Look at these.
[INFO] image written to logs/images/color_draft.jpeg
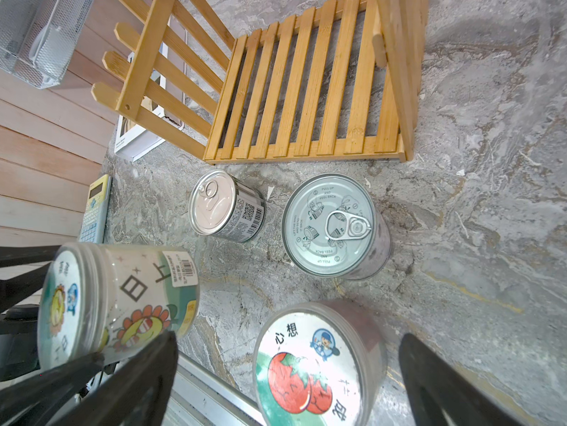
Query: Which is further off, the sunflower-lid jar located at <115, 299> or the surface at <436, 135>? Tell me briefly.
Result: The surface at <436, 135>.
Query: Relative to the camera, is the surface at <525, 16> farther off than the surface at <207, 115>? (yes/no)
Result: no
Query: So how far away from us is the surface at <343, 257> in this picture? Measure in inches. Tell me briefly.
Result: Estimated at 6.7 inches.
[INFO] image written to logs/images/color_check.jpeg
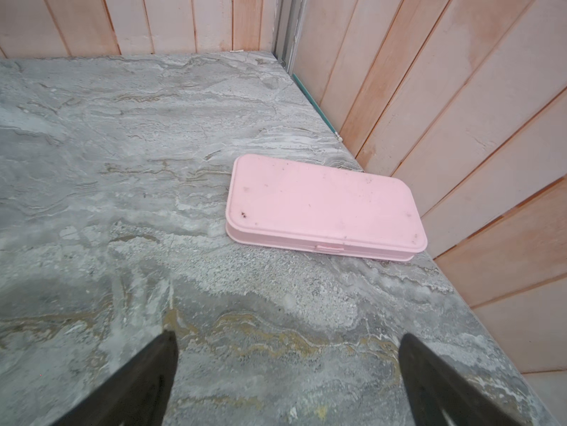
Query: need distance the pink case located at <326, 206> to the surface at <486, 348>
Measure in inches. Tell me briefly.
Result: My estimate is 7.9 inches.
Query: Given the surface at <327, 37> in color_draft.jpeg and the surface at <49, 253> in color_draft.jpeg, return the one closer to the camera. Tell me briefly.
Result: The surface at <49, 253> in color_draft.jpeg is closer.
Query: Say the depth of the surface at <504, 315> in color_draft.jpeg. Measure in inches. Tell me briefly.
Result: It's roughly 7.0 inches from the lens.
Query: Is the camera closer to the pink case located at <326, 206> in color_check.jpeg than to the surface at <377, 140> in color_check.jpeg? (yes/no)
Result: yes
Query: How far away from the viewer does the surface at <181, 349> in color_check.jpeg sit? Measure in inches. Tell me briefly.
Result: Somewhere near 7.1 inches.
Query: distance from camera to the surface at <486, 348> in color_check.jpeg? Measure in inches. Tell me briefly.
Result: The surface at <486, 348> in color_check.jpeg sits about 9.0 inches away.
